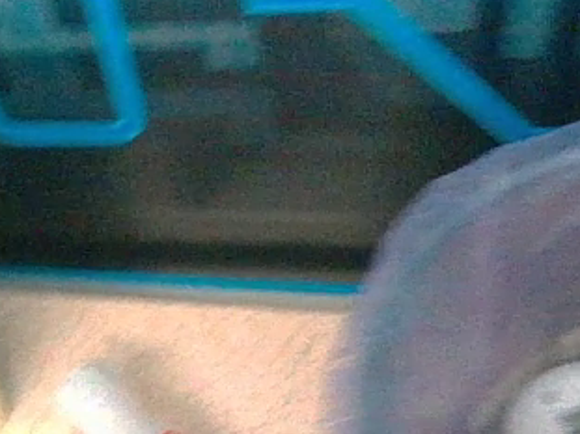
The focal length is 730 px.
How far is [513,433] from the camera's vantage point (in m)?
0.339

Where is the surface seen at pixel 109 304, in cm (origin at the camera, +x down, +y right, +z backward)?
(7.5, -15.5, -61.0)

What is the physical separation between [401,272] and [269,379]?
0.320 m

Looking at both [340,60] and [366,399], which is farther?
[340,60]

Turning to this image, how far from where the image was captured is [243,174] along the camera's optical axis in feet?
1.784

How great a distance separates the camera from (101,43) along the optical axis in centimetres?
47.4

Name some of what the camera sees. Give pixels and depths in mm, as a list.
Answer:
- bin (413, 330): 251 mm

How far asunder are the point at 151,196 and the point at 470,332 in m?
0.332

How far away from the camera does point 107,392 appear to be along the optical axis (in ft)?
1.589

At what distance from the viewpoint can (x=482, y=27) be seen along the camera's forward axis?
437 mm

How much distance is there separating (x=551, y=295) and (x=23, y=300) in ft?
1.494

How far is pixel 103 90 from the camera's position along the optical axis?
0.502 meters

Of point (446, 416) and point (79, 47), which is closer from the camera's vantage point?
point (446, 416)

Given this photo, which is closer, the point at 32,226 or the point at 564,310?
the point at 564,310

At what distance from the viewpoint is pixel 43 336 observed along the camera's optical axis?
1.936 feet

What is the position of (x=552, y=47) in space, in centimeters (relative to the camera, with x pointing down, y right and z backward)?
(-9.8, 15.1, -44.3)

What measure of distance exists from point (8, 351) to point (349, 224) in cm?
29.7

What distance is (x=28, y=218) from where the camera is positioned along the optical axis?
1.999 ft
